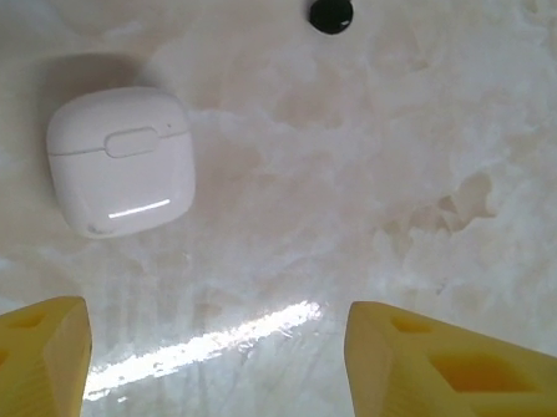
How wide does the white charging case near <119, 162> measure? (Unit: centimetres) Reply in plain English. Edge to edge, the white charging case near <119, 162> spans 4.4 centimetres.
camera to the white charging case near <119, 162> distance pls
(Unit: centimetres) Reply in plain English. The white charging case near <119, 162> appears at a camera distance of 14.6 centimetres.
